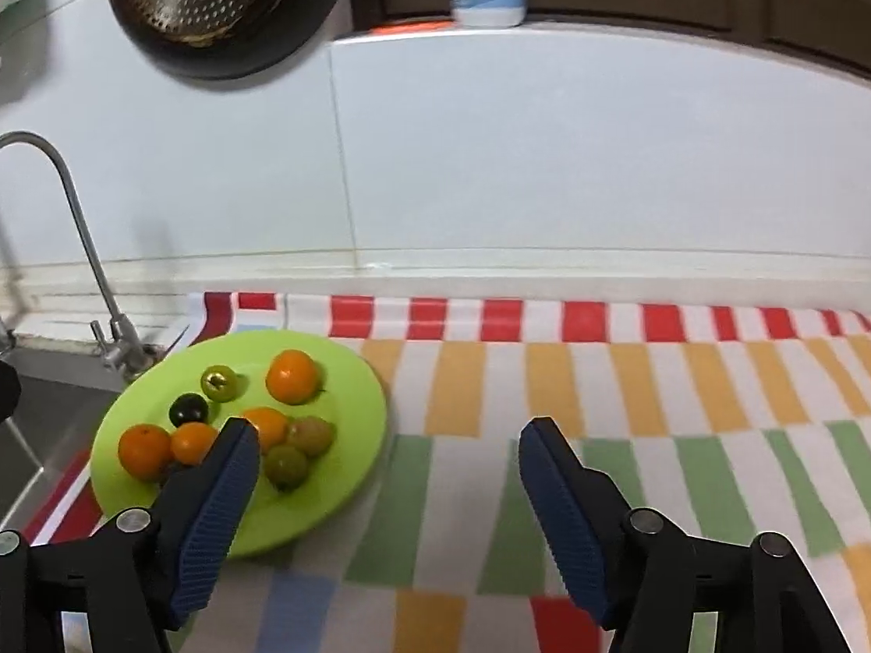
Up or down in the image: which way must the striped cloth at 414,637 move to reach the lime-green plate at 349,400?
Up.

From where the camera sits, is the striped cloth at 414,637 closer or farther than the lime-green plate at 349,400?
Closer.

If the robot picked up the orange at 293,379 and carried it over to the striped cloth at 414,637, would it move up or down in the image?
Down.

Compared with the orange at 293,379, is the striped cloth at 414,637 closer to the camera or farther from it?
Closer.

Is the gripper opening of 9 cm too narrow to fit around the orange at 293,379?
Nope.

